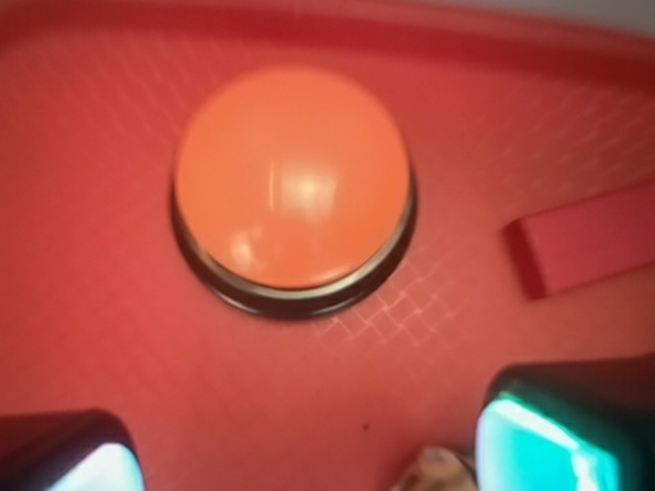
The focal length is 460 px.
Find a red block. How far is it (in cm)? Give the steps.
Location: (590, 239)
Edge pixels: (612, 192), (634, 267)
Size in the image = √((634 - 612)² + (267 - 192)²) = 78 px
Actual size ≈ 2.8 cm
Depth = focal length · actual size / size in the image = 460 · 2.8 / 78 = 16.5 cm
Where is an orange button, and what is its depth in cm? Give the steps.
Location: (292, 177)
Edge pixels: (175, 178), (410, 178)
Size in the image = 410 - 175 = 235 px
Actual size ≈ 7.1 cm
Depth = focal length · actual size / size in the image = 460 · 7.1 / 235 = 13.9 cm
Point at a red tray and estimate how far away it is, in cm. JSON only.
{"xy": [46, 291], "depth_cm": 16.2}
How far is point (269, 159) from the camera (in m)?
0.139
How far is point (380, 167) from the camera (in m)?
0.140
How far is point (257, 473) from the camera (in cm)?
15.5
